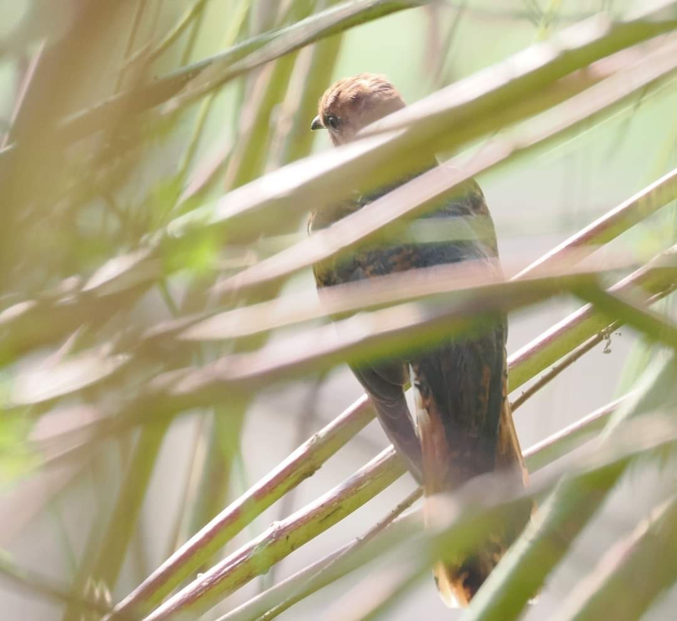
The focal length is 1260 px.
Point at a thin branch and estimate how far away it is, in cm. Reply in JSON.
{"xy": [250, 506], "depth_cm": 48.5}
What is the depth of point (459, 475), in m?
0.578
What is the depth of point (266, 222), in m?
0.345
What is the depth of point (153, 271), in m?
0.358
